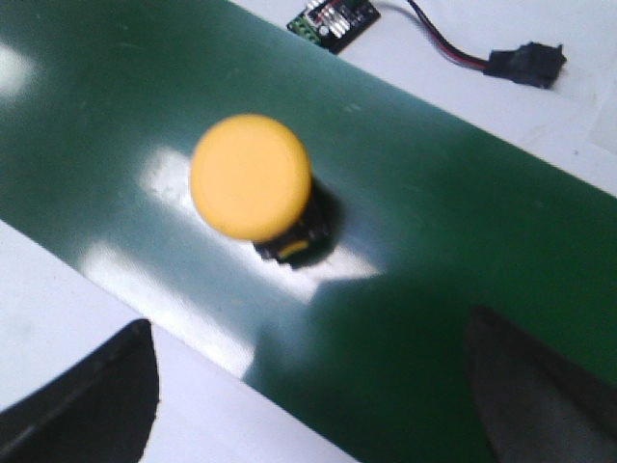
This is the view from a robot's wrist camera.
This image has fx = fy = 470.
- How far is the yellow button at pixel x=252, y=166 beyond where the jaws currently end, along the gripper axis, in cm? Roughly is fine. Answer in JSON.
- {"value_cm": 4}
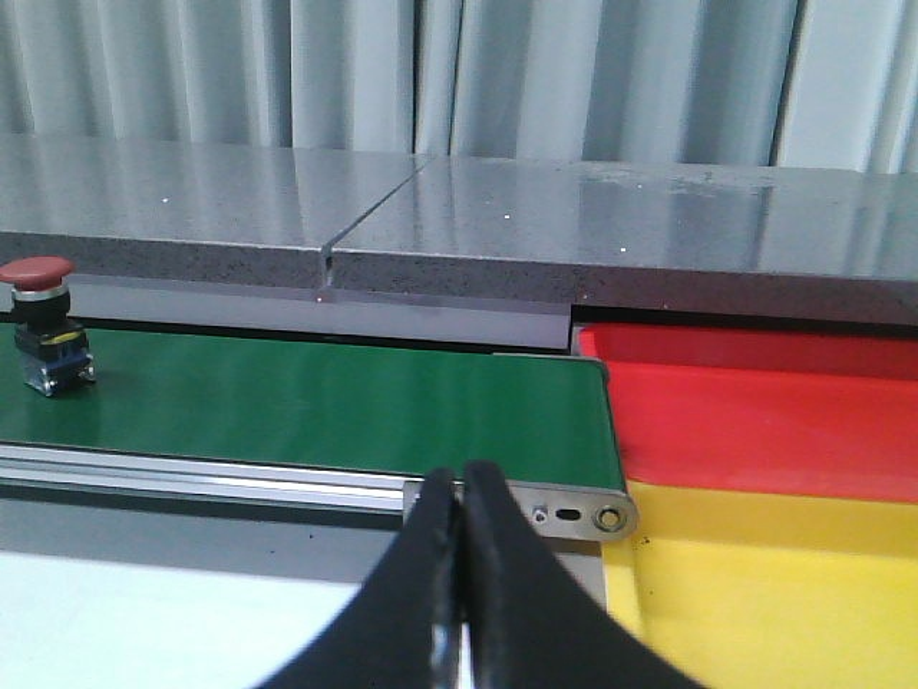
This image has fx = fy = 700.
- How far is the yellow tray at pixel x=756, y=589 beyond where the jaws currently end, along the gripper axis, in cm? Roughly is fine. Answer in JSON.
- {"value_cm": 20}
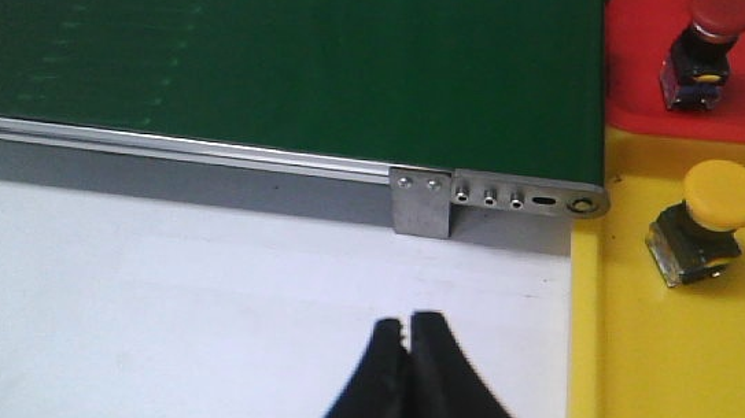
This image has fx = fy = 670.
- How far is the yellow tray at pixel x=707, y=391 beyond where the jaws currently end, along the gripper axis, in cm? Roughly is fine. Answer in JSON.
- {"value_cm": 19}
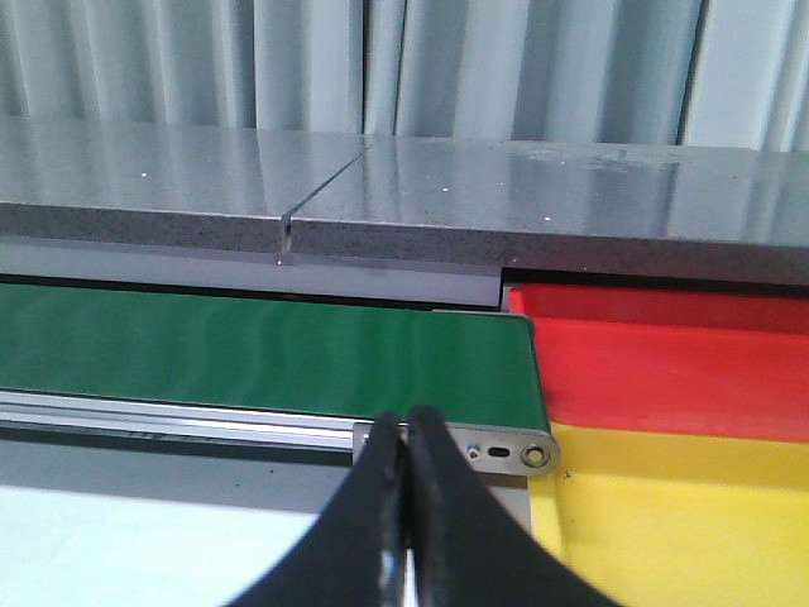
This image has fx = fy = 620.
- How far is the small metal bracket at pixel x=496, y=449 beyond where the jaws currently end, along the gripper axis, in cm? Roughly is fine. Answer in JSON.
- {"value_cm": 19}
